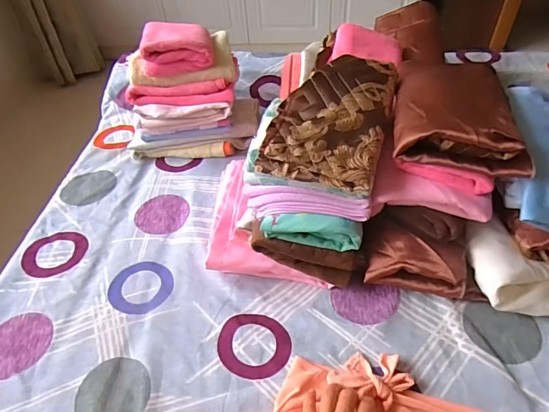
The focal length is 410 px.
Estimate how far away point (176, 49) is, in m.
0.72
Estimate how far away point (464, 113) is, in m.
0.51
